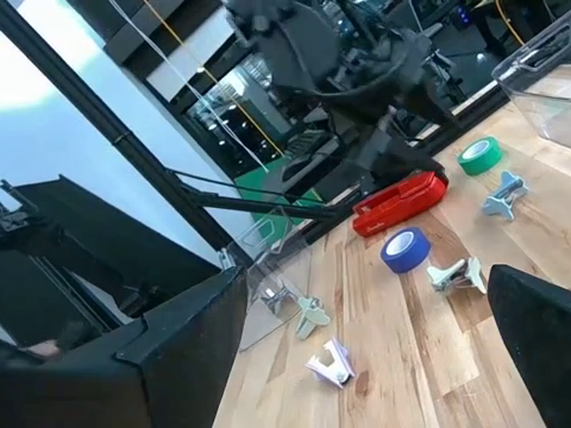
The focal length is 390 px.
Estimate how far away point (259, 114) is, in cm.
360.3
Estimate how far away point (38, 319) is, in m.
2.581
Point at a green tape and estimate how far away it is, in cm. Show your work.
Pixel: (478, 155)
Opposite edges: (460, 166), (500, 146)
Size in pixels = √((500 - 460)² + (166 - 146)²) = 45 px
Physical size ≈ 6.2 cm
Distance = focal length × physical size / size in pixels = 390 × 6.2 / 45 = 53.7 cm
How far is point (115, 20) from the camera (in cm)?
332.1
